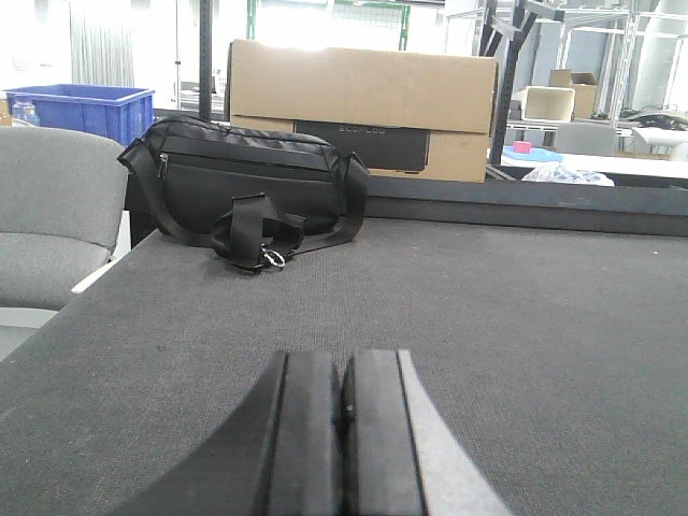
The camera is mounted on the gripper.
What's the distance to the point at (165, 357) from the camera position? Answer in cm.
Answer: I'd estimate 45.1 centimetres.
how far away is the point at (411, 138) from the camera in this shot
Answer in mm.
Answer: Looks like 907 millimetres.
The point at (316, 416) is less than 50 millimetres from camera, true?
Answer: Nope.
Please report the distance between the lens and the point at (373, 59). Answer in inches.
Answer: Somewhere near 34.6 inches.
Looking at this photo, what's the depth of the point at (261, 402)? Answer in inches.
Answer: Depth: 3.5 inches.
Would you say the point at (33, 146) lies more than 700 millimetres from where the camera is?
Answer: Yep.
